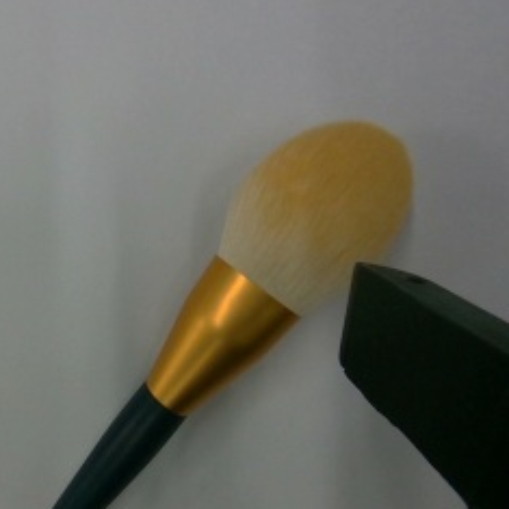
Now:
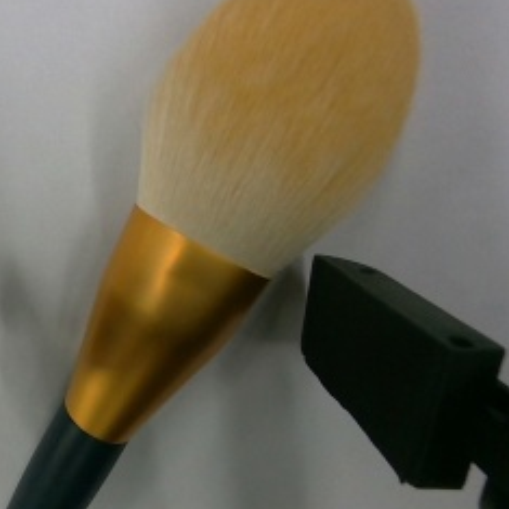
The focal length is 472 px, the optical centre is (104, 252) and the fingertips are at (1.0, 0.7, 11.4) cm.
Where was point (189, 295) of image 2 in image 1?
[243, 315]
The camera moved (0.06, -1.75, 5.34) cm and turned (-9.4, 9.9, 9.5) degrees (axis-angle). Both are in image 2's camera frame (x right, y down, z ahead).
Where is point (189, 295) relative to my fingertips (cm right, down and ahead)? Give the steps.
Same point in image 1: (243, 315)
Lens distortion: small
Without the rotation = (243, 315) rotated by (9.4, -9.9, -9.5) degrees = (159, 220)
Disparity in y = 220 − 295 = -75 px
Pixels from centre = 220 − 252 = -32 px
Depth = (focal length × move down − pixels from centre × move ahead) / disparity = (472 × (-1.75) − (-32) × 5.34) / (-75) = (-826 − (-170.88)) / (-75) = -655.12 / (-75) = 8.7 cm
Right of the camera = (x − centre x) × depth / focal length = (189 − 104) × 8.7 / 472 = 1.6 cm
Down from the camera = (y − centre y) × depth / focal length = (295 − 252) × 8.7 / 472 = 0.8 cm
Offset = (right, down, depth) − fingertips = (1.6, 0.8, 8.7) − (1.0, 0.7, 11.4) = (0.6, 0.1, -2.7) cm
Would closing now pinch that exact spot? maybe
